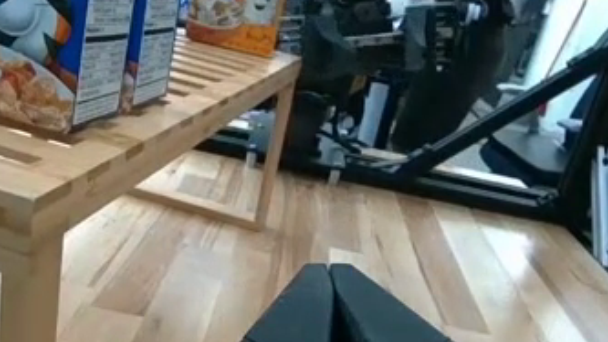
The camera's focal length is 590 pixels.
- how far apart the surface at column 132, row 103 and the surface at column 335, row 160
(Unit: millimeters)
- 515 millimeters
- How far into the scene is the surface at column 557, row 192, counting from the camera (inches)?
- 30.9 inches
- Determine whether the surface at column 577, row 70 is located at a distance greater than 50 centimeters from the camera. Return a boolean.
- true
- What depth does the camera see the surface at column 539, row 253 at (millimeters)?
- 670 millimeters
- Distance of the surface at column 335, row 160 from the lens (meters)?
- 0.757 meters
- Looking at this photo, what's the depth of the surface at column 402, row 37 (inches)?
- 23.1 inches
